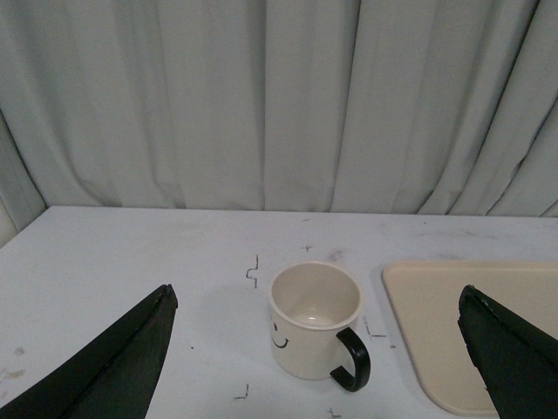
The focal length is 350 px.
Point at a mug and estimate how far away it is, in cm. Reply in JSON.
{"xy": [316, 298], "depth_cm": 40.2}
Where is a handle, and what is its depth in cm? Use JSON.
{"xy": [351, 383], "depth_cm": 32.5}
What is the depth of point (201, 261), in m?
0.508
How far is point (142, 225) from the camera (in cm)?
58.8
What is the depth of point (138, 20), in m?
0.447
